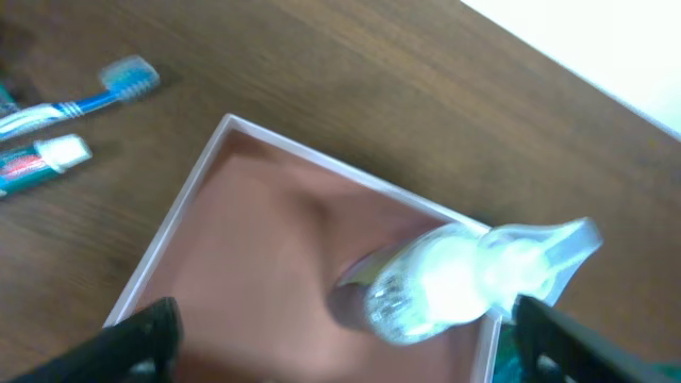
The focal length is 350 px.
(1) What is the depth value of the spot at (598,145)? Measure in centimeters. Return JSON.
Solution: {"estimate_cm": 39.6}
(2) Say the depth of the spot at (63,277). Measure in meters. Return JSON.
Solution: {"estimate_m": 0.231}
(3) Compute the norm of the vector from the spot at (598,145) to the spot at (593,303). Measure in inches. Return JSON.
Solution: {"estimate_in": 7.2}
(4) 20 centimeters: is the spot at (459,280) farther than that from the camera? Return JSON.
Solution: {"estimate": false}
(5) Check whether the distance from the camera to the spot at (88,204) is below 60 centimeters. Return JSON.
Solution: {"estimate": true}
